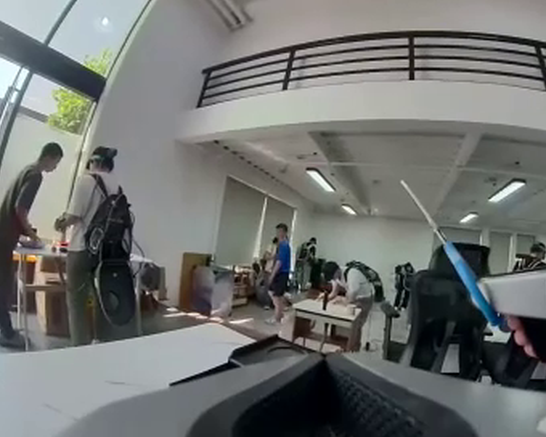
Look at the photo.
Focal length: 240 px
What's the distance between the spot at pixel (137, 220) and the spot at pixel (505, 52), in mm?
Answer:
~4989 millimetres
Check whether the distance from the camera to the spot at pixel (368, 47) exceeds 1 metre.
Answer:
Yes
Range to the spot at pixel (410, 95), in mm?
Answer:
~2015 millimetres
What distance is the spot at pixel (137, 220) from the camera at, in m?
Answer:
~3.235 metres
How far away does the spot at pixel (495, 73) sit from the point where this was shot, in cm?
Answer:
~171.7 centimetres
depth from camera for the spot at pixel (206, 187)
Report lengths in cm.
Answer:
~424.3 centimetres
